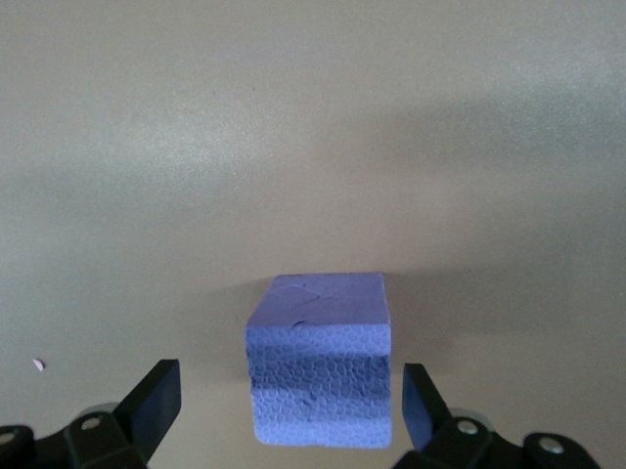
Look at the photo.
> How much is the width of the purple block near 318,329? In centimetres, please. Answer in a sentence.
The span of the purple block near 318,329 from edge to edge is 5.5 centimetres.
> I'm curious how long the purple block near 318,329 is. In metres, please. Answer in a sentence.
The longest side of the purple block near 318,329 is approximately 0.078 metres.
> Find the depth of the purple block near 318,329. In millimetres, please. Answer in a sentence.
The purple block near 318,329 lies at roughly 145 millimetres from the camera.
